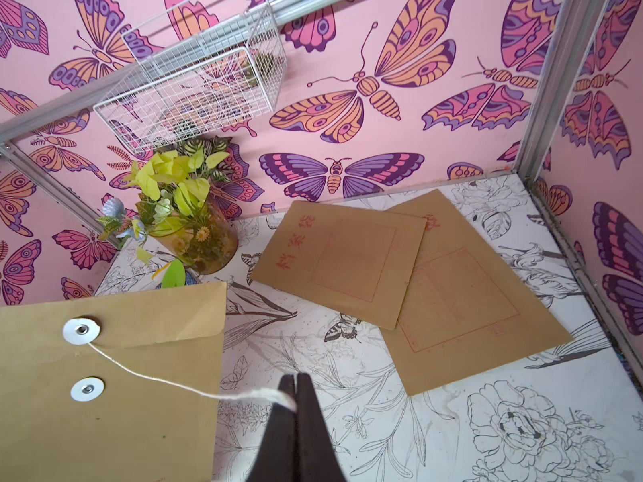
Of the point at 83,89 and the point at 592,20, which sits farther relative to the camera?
the point at 83,89

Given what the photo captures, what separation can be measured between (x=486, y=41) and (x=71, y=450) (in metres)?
0.729

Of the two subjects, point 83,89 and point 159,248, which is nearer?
point 83,89

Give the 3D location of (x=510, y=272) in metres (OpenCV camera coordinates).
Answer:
(0.311, 0.049, 0.487)

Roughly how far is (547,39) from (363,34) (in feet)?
0.931

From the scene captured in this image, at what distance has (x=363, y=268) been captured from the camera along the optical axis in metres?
0.561

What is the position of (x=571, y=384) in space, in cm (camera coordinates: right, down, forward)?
(32.2, 17.4, 39.3)

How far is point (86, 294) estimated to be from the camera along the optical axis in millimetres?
797

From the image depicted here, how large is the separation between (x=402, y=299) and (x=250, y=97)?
469 mm

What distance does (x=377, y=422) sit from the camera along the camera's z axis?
41.6 cm

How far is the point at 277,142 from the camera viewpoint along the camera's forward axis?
609 mm

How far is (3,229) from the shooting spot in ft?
2.016

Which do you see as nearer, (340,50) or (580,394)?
(580,394)

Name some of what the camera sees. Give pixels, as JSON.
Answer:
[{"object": "white string", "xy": [165, 382]}]

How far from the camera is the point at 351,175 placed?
665 mm

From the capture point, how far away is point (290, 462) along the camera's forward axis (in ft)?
0.209

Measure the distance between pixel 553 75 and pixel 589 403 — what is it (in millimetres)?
454

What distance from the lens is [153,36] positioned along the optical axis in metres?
0.458
